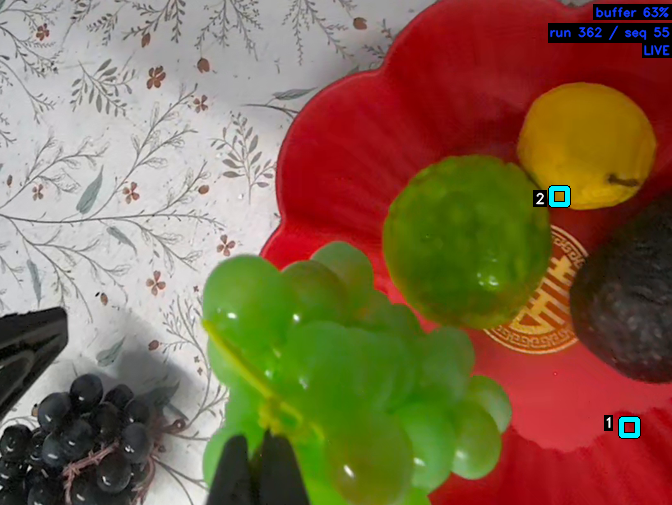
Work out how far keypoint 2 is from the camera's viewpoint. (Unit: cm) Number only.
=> 25.4
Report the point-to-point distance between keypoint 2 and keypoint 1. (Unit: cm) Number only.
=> 9.9
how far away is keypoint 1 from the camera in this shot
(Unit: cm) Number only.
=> 27.6
